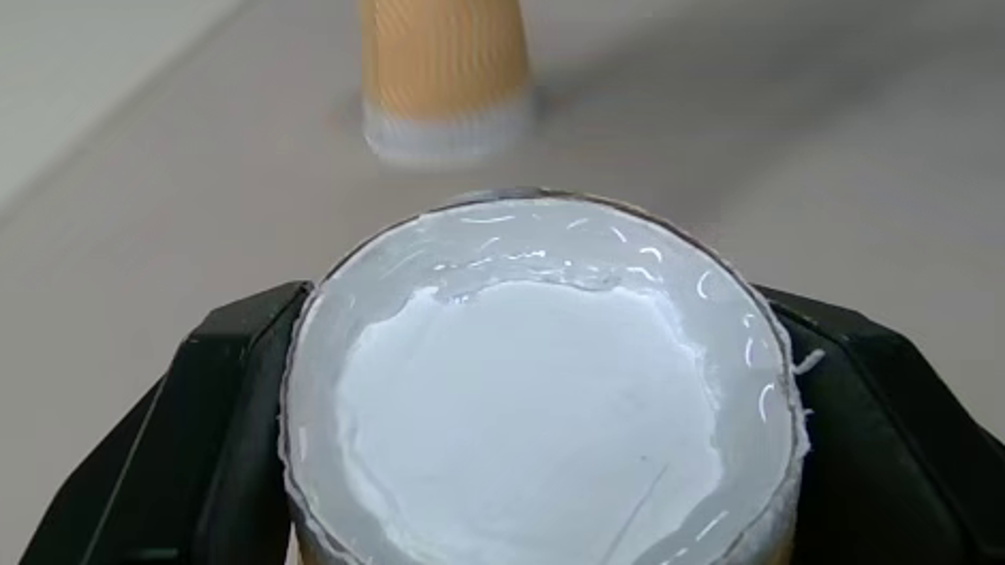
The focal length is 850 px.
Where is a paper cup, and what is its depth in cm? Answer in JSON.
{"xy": [544, 444], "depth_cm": 7.7}
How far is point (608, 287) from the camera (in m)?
0.090
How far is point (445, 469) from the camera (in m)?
0.075
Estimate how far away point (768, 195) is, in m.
0.282
